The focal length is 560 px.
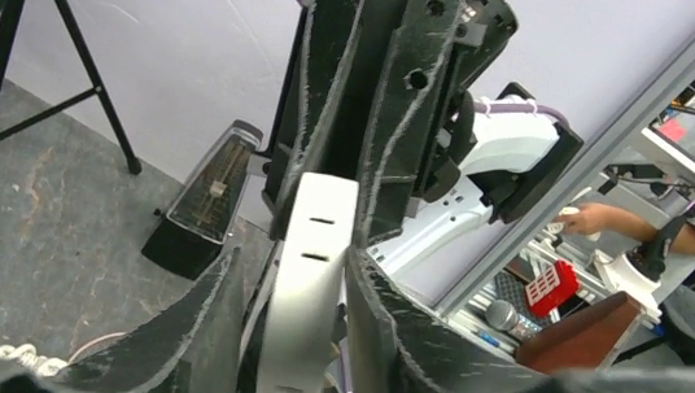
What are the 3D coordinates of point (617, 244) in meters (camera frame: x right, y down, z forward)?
(0.669, 0.119, 1.452)

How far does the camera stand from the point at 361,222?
0.176 metres

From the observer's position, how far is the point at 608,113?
0.776 meters

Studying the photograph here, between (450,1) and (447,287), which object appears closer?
(450,1)

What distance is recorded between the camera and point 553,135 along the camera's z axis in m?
0.549

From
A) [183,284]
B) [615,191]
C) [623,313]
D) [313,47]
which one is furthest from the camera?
[615,191]

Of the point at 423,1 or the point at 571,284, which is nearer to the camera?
the point at 423,1

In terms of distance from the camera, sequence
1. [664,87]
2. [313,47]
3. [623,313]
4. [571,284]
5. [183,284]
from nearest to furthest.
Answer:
[313,47]
[183,284]
[664,87]
[623,313]
[571,284]

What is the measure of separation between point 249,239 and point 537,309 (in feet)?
1.931

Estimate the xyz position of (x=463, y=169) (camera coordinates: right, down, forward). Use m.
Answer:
(0.094, -0.022, 0.469)

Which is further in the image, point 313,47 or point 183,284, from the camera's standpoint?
point 183,284

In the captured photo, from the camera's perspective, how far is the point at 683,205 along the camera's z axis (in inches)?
37.34

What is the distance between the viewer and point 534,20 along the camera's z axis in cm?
72.6

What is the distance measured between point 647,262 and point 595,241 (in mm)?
123

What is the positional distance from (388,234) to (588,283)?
1.204 meters

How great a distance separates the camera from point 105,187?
732 millimetres

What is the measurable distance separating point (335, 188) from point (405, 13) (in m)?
0.099

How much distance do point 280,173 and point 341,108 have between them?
3.9 cm

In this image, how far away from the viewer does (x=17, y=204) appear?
62.9 centimetres

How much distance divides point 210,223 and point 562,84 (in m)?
0.491

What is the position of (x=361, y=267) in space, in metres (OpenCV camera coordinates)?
(0.003, 0.016, 0.130)

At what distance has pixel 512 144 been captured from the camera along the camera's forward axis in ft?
1.649

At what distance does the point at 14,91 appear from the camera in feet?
2.528
